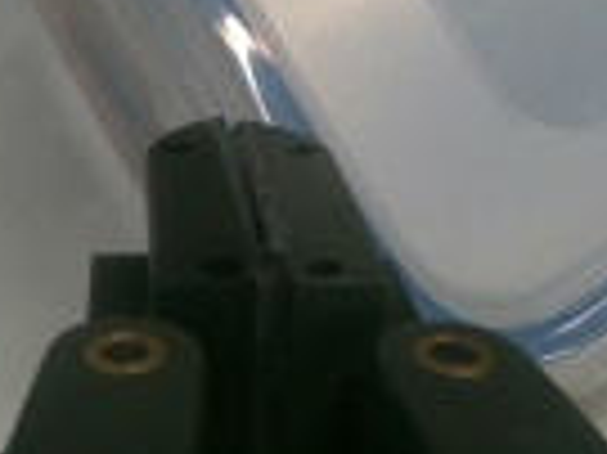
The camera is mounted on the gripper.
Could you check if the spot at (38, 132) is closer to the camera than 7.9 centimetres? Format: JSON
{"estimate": false}
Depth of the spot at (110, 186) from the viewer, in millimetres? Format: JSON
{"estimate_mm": 168}
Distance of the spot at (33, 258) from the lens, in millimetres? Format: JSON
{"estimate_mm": 160}
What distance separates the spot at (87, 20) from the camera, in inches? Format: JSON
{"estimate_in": 6.6}
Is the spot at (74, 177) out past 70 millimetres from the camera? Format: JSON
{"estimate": true}
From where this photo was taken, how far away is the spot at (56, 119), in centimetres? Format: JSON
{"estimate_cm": 16.9}
